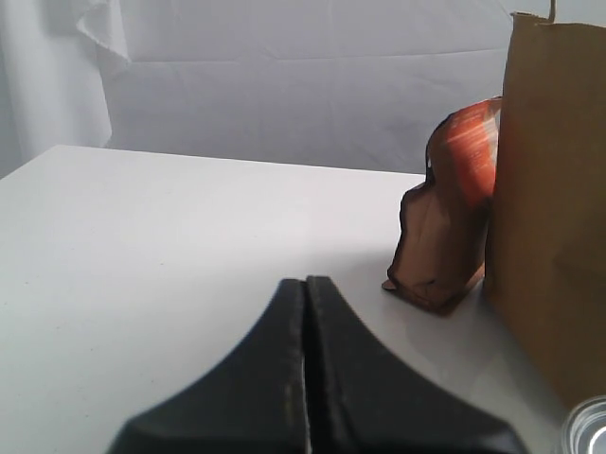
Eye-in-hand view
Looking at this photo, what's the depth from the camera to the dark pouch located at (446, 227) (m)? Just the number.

0.371

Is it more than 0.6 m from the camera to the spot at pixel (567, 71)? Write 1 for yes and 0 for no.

0

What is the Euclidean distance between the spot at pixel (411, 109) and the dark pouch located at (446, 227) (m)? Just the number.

0.521

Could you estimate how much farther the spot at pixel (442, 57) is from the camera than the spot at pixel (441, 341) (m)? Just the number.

0.423

